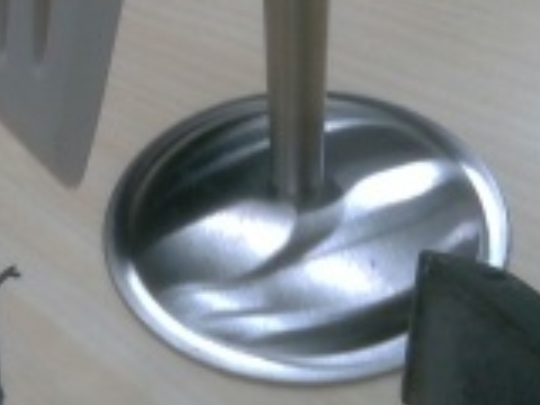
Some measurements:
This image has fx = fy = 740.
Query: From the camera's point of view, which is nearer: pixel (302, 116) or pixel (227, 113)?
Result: pixel (302, 116)
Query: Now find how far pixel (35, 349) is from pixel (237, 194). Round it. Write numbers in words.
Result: ten centimetres
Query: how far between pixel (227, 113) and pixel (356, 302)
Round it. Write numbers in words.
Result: eleven centimetres
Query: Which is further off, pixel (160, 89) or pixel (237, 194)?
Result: pixel (160, 89)
